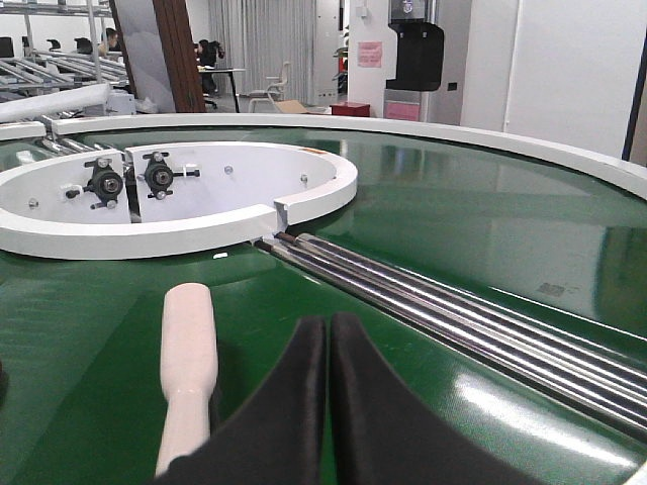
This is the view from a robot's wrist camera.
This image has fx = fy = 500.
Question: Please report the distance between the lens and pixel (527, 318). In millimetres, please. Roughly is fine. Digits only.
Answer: 497

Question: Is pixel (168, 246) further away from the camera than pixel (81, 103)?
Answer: No.

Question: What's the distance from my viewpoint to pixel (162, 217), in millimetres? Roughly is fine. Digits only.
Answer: 1146

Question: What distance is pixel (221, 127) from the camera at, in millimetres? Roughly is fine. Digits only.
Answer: 1676

